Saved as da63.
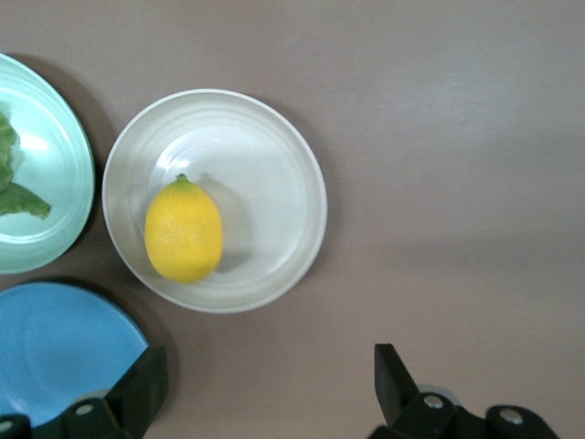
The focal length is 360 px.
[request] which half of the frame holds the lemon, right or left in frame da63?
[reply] Left.
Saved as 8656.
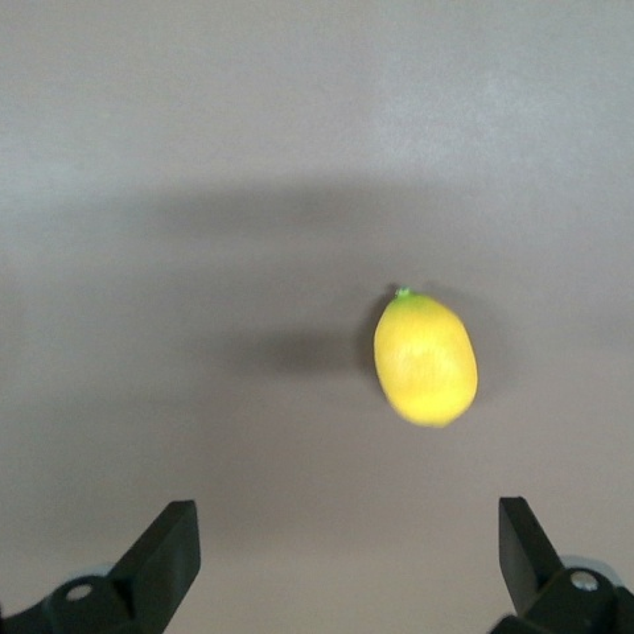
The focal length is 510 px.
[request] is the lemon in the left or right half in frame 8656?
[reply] Right.
